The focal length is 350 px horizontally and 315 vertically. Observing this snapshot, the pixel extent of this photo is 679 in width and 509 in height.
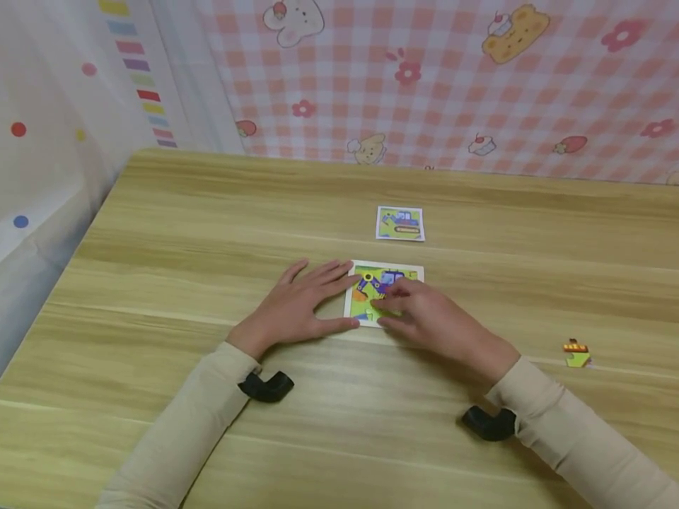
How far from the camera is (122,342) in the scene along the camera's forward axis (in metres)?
0.46

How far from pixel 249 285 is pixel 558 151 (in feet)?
1.74

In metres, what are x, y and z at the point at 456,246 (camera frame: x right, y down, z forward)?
(0.178, -0.014, 0.553)

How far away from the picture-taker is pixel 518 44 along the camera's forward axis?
435 millimetres

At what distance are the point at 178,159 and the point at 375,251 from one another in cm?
41.3

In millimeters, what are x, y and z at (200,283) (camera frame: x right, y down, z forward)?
(-204, 47, 506)

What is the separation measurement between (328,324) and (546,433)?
251 millimetres

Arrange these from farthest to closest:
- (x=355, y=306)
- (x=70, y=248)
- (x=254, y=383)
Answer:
(x=70, y=248)
(x=355, y=306)
(x=254, y=383)

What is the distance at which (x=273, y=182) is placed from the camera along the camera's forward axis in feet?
2.04

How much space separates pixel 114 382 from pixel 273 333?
0.731 ft

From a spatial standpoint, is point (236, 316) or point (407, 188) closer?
point (236, 316)

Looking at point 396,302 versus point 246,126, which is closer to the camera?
point 396,302

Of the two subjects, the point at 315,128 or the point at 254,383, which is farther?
the point at 315,128

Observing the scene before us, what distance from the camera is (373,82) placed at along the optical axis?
504 mm

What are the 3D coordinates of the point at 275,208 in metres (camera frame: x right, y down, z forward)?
(-0.108, -0.086, 0.588)

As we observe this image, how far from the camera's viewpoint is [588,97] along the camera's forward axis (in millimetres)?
493

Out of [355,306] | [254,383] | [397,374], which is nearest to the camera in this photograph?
[254,383]

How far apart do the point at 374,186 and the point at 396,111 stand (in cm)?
13.6

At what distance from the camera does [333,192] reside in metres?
0.61

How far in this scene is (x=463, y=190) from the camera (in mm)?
610

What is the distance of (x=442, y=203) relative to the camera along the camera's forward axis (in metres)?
0.59

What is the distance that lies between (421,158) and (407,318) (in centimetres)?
33.1

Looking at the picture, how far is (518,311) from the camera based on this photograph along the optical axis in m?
0.50
